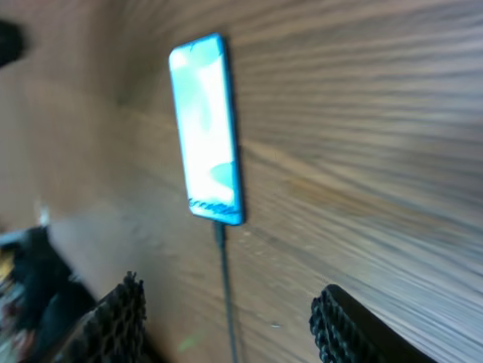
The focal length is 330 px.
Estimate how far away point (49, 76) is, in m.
0.58
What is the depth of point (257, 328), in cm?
31.4
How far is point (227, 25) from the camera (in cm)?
25.6
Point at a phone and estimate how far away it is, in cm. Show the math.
Pixel: (199, 76)
Edge pixels: (195, 40), (220, 221)
Size in the image = √((220 − 195)² + (221 − 40)²) = 183 px
Actual size ≈ 15.7 cm
Distance = focal length × actual size / size in the image = 330 × 15.7 / 183 = 28.3 cm
